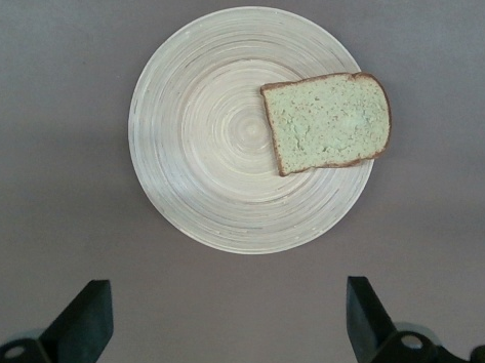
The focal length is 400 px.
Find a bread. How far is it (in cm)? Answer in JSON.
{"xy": [329, 120], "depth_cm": 46.5}
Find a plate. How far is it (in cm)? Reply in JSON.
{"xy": [199, 135], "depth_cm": 50.9}
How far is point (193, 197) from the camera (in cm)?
51.4
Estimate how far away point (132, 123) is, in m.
0.491
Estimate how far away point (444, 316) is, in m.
0.553
